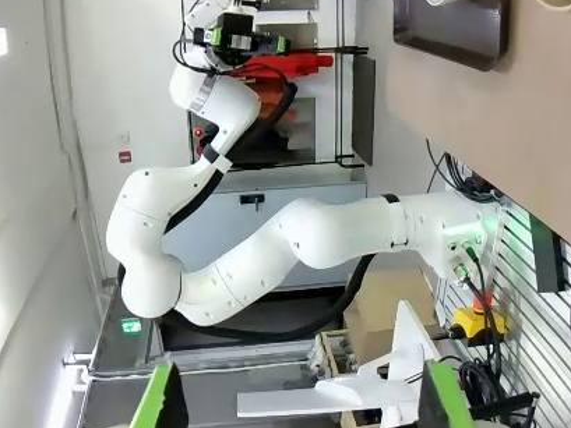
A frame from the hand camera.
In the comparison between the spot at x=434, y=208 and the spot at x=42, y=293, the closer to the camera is the spot at x=434, y=208.
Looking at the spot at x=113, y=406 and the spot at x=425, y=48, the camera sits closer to the spot at x=425, y=48.
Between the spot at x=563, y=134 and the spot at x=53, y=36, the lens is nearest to the spot at x=563, y=134.
